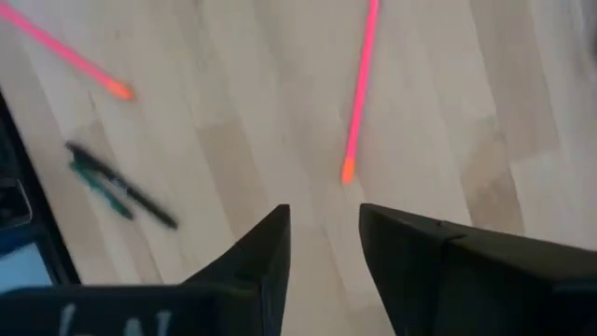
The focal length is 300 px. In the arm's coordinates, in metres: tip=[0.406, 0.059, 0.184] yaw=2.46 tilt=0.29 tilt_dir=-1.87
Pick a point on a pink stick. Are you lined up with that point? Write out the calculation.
Pink stick: at (359, 89)
Spot straight below the gripper: (331, 166)
Error right in the picture ≈ 0.026 m
Error up in the picture ≈ 0.075 m
Picture right, in the arm's axes = (cos(yaw), sin(yaw)) = (cos(2.46), sin(2.46)) = (-0.777, 0.630)
Picture up, in the arm's axes = (-sin(yaw), cos(yaw)) = (-0.630, -0.777)
Move = error right · picture right + error up · picture up = 0.026 · (-0.777, 0.630) + 0.075 · (-0.630, -0.777) = (-0.067, -0.042) m
Target = tip + move = (0.406, 0.059) + (-0.067, -0.042) = (0.339, 0.017) m
Distance to move = √((-0.067)² + (-0.042)²) = 0.079 m
Lined up (within 0.02 m)? 0.079 ≥ 0.02, so no
